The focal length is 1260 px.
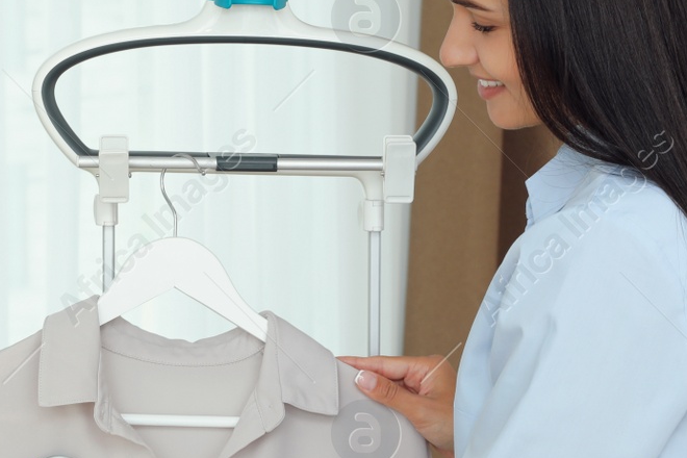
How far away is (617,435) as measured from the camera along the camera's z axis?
0.93m

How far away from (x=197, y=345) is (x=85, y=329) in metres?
0.15

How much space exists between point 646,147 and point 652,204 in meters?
0.05

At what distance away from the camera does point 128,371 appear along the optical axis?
4.00 ft

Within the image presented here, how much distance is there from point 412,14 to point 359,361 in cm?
118

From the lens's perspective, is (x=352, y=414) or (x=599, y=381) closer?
(x=599, y=381)

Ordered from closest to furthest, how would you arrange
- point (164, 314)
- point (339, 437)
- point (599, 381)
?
point (599, 381) < point (339, 437) < point (164, 314)

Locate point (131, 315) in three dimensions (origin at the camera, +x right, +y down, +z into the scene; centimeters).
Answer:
(-37, 15, 217)

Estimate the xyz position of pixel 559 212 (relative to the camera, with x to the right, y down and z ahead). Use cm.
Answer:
(16, -1, 97)

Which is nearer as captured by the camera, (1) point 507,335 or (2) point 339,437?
(1) point 507,335

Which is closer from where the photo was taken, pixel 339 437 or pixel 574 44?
pixel 574 44

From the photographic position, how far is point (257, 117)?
7.14ft

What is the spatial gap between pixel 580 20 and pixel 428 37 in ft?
4.01

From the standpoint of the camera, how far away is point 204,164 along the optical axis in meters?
1.15

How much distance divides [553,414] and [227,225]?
4.25 feet

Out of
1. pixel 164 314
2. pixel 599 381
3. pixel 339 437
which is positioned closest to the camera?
pixel 599 381

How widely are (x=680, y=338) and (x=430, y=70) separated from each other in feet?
1.24

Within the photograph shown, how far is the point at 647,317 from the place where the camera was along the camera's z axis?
36.7 inches

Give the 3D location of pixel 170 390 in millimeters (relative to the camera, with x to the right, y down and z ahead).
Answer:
(-170, 159, 1231)

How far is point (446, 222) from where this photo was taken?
224 cm

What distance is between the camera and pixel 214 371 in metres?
1.23

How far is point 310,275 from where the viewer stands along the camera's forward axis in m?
2.26

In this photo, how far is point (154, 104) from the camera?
2109 millimetres
